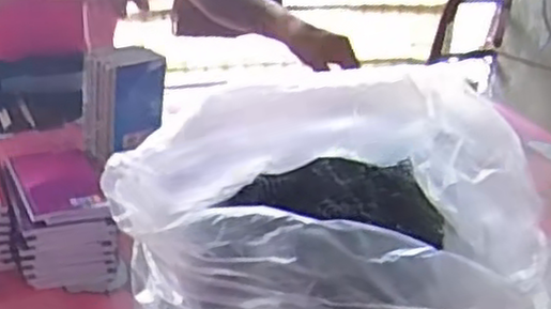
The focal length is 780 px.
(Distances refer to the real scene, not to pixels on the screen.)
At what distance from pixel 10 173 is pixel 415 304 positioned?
452mm

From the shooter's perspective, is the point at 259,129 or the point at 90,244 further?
the point at 90,244

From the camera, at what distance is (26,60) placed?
117.1 centimetres

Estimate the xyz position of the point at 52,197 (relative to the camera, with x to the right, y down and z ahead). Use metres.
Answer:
(-0.247, 0.047, 0.848)

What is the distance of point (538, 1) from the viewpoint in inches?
95.49

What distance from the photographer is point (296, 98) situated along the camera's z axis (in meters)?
0.672

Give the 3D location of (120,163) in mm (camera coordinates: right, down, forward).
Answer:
(-126, 7, 626)

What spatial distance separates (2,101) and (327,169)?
26.40 inches

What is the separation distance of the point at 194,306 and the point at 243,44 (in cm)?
126.6

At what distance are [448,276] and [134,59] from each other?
0.549 meters

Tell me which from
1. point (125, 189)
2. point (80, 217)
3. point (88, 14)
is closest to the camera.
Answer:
point (125, 189)

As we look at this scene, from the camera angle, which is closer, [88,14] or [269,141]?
[269,141]

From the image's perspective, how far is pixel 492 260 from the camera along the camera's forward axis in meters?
0.687

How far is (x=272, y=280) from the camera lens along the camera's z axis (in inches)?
22.52

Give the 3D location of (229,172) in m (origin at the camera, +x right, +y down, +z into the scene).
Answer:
(-0.040, 0.016, 0.667)

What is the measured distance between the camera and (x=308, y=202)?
0.672 meters

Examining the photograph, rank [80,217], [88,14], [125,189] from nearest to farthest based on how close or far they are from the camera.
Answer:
[125,189] < [80,217] < [88,14]

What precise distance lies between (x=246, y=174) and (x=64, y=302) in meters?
0.236

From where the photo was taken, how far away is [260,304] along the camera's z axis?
57.3cm

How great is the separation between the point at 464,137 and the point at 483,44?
6.586ft

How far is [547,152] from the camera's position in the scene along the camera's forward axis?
1312mm

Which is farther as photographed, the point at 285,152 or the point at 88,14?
the point at 88,14

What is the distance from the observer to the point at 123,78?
3.278ft
